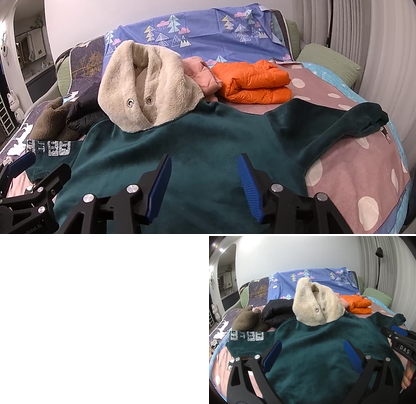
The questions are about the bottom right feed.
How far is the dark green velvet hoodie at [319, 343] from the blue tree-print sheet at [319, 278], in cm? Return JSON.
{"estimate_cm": 104.4}
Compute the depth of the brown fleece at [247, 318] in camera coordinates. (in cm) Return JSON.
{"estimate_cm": 28.2}
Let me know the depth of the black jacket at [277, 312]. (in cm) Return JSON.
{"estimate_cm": 35.4}
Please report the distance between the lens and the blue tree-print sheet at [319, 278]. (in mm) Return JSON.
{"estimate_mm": 1076}
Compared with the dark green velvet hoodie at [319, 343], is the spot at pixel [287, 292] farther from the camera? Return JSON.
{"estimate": true}
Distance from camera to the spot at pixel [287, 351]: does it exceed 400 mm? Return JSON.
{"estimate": false}
